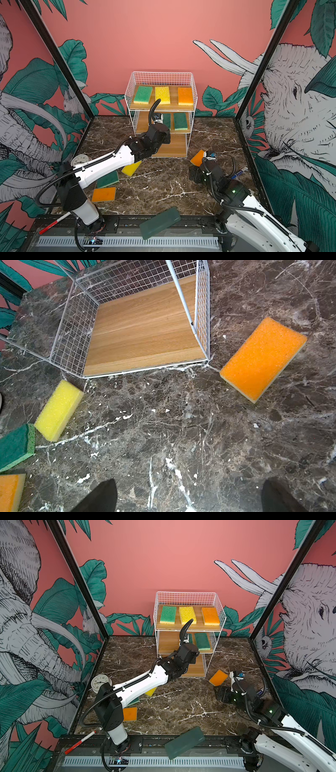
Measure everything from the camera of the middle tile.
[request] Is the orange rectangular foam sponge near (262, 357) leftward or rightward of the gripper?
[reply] Right
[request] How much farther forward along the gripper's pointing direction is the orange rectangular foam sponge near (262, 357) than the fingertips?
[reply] 7.9 inches
